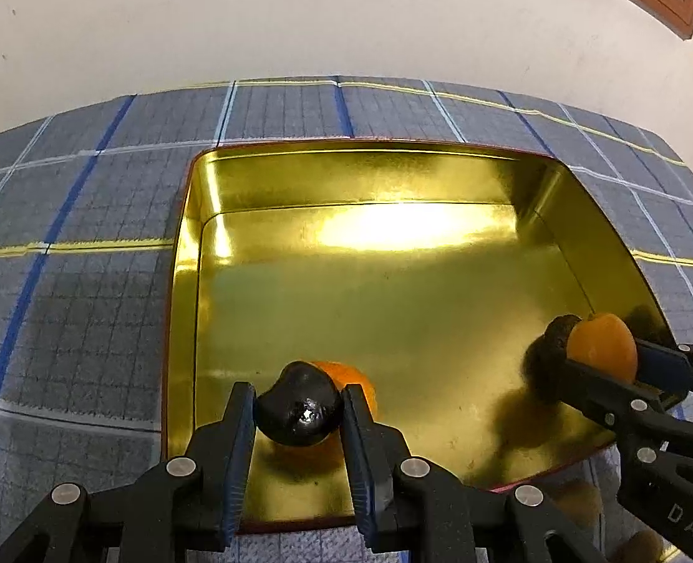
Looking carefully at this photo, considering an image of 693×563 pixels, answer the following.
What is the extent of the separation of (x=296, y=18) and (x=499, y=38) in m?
0.303

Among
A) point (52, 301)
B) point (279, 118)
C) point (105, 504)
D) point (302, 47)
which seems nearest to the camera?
point (105, 504)

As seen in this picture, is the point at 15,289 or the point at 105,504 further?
the point at 15,289

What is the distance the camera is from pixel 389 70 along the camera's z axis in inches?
19.37

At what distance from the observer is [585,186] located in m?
0.310

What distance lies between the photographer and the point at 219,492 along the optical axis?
0.066 metres

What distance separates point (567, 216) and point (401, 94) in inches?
8.53

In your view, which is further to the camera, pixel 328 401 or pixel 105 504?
pixel 328 401

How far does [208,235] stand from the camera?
8.31 inches

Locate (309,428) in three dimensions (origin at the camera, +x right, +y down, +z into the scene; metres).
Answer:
(-0.010, 0.041, 0.102)

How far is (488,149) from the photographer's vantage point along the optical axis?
0.219 metres

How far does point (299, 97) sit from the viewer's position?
13.06 inches

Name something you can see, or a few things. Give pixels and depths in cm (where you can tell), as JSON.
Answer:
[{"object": "plaid tablecloth", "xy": [1, 360], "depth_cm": 14.5}, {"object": "gold tin tray", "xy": [182, 272]}]

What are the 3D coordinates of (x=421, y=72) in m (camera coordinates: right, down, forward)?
(0.120, -0.307, 0.502)

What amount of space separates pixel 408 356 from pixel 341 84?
298 millimetres

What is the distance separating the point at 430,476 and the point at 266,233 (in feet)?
0.565

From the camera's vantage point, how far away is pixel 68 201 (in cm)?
22.3

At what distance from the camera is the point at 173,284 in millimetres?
132
